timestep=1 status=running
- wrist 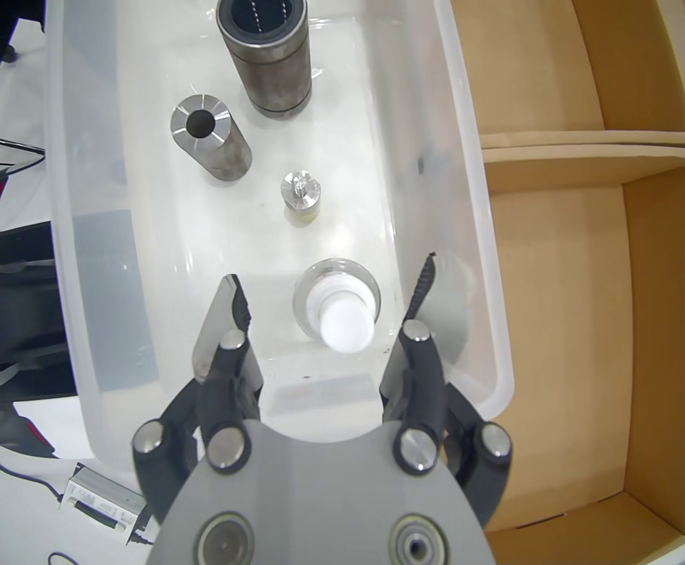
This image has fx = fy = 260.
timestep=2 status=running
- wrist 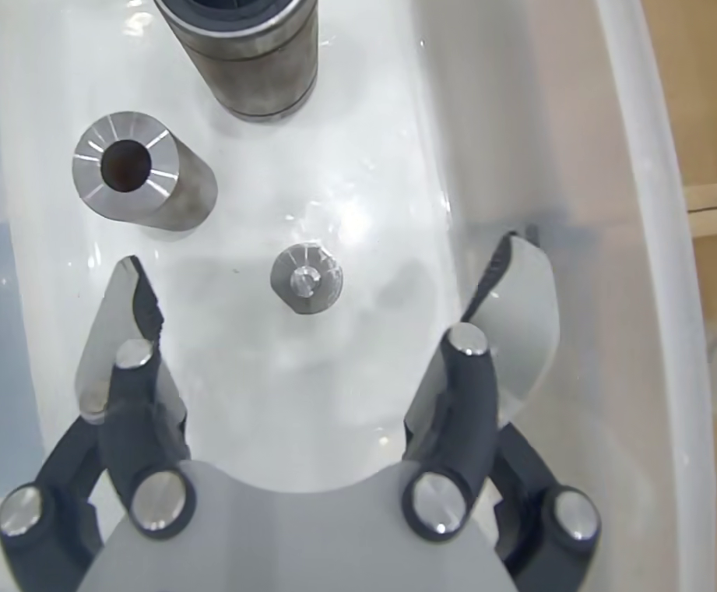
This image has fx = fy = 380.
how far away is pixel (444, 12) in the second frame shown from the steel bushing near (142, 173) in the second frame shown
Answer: Around 5.5 inches.
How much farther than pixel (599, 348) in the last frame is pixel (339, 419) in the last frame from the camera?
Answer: Around 3.0 inches.
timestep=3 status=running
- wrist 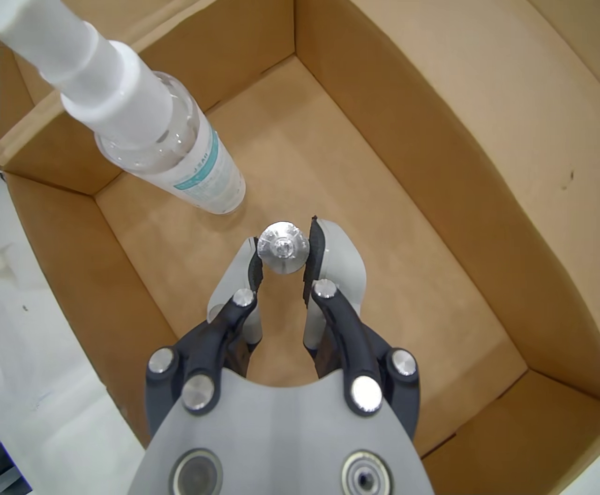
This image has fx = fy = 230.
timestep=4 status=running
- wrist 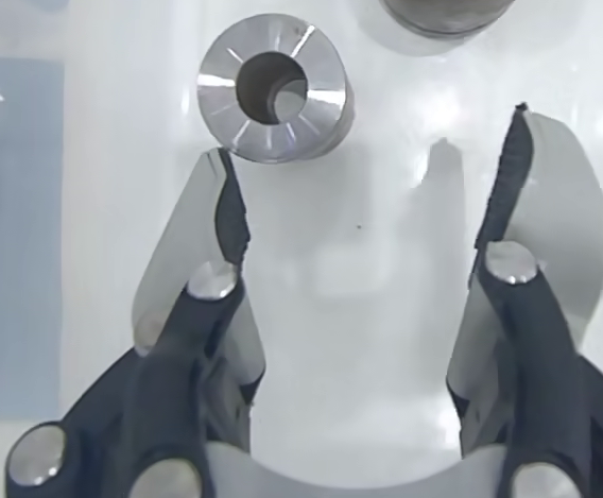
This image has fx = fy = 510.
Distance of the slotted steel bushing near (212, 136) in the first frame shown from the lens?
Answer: Around 6.1 inches.
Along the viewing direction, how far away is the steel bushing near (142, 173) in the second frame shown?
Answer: Around 4.6 inches.
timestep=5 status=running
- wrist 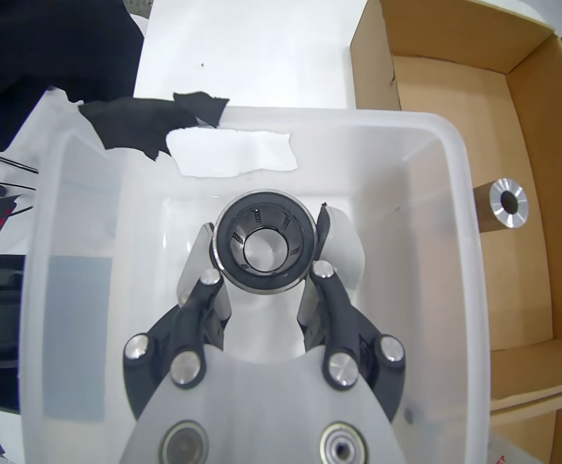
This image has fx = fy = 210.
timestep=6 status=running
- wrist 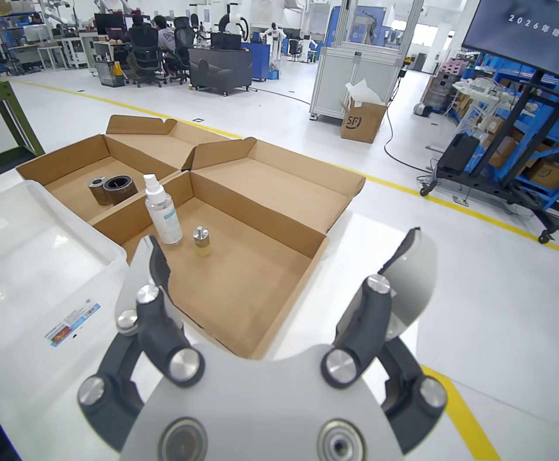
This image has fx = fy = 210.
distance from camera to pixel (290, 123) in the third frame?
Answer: Around 6.8 inches.
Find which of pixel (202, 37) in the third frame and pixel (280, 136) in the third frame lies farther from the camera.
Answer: Pixel (280, 136) in the third frame.
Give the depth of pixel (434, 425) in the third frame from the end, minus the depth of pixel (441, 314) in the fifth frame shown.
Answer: 3.6 inches.
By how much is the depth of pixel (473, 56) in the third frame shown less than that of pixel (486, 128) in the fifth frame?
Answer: 3.5 inches.
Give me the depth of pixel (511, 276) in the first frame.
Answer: Around 8.1 inches.
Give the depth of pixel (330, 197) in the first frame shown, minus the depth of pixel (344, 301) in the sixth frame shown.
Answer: -4.7 inches.
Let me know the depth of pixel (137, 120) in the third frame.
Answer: Around 2.6 inches.
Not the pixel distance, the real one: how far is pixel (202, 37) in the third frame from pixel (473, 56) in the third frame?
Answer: Around 6.2 inches.
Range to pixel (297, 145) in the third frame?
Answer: Around 6.7 inches.
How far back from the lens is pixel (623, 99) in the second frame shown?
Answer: Around 3.1 inches.
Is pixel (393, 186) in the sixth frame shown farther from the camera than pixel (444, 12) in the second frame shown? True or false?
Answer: True.
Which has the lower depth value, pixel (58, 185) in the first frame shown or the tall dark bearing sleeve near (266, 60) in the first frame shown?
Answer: Pixel (58, 185) in the first frame shown.
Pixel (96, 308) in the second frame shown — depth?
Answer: Around 6.4 inches.
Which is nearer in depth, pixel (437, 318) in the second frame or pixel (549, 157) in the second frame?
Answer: Pixel (549, 157) in the second frame.
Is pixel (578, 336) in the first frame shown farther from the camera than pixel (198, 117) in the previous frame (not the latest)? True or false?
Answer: True.
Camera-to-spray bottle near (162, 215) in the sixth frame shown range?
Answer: Around 13.1 inches.
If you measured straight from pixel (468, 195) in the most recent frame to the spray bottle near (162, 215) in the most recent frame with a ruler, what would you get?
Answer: Around 91.2 inches.
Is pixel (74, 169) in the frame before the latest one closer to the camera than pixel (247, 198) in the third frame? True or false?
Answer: True.
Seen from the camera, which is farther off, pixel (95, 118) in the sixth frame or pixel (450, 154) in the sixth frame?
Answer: Pixel (95, 118) in the sixth frame.
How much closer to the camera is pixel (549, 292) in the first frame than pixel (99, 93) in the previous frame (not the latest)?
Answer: 5.0 inches.
